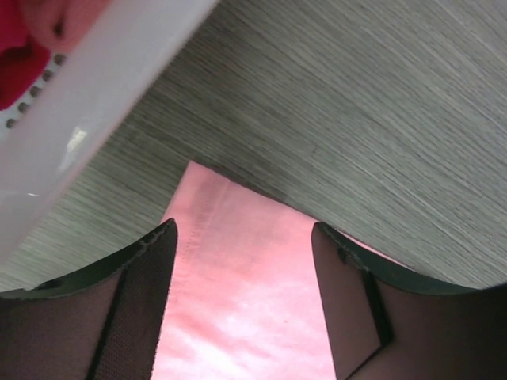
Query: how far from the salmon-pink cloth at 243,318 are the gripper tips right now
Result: 7.2 cm
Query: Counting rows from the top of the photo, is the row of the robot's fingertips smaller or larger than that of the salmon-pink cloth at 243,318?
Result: smaller
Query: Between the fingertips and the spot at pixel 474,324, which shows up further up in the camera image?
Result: the fingertips
